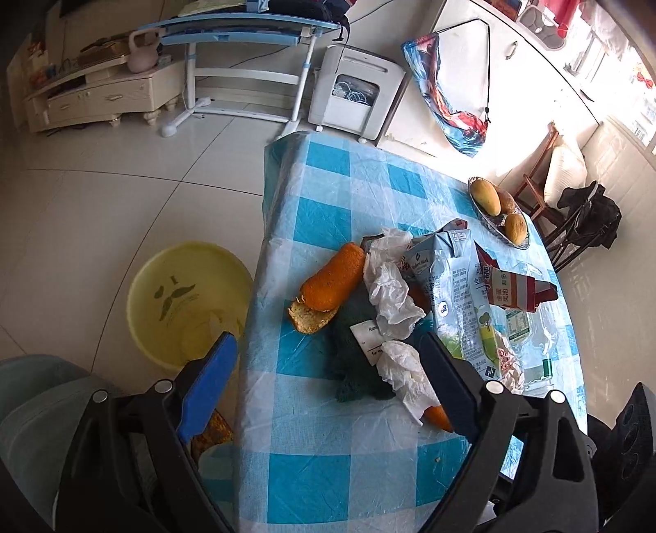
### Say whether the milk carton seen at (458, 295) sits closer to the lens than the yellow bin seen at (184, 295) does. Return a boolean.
true

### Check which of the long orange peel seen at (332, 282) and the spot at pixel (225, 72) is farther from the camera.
spot at pixel (225, 72)

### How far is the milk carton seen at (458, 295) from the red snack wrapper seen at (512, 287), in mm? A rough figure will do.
48

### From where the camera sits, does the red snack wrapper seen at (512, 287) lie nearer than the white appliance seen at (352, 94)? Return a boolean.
true

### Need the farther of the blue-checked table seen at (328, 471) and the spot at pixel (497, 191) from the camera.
spot at pixel (497, 191)

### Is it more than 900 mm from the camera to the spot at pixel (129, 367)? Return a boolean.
false

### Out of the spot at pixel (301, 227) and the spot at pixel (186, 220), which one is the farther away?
spot at pixel (186, 220)

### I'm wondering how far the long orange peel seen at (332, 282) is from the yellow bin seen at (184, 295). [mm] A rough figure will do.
427

